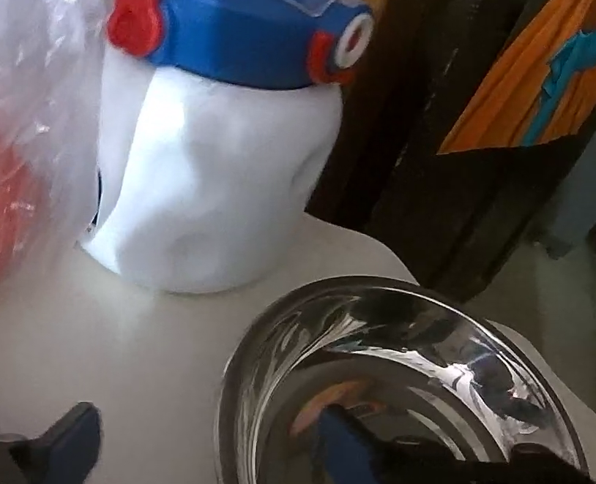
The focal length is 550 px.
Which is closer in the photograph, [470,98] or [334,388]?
[334,388]

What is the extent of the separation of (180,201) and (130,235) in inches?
1.15

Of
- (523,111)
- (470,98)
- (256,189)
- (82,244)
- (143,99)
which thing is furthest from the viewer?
(523,111)

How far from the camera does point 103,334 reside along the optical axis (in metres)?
0.20

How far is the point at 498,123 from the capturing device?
0.67 metres

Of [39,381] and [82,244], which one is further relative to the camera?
[82,244]

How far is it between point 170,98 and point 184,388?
0.11 meters

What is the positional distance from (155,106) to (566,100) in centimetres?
82.2

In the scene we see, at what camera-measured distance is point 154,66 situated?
0.16 metres

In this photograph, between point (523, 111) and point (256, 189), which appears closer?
point (256, 189)

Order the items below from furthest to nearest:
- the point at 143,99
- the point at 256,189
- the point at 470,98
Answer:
the point at 470,98
the point at 256,189
the point at 143,99

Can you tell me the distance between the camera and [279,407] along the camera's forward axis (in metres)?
0.19

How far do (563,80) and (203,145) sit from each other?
72.6 cm

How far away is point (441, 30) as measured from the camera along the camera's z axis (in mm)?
432

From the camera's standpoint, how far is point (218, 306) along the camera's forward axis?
0.23 meters

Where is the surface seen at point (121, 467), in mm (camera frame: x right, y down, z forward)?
(-58, 76, 166)

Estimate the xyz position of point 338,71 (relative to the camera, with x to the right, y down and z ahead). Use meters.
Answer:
(0.015, -0.059, 0.182)

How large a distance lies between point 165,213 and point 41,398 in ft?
0.26

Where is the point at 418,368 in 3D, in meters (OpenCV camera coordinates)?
(0.052, 0.053, 0.226)

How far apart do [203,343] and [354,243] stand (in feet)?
0.37

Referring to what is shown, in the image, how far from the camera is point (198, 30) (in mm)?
154

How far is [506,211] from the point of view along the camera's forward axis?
1034 mm

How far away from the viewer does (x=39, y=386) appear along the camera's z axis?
0.571 feet
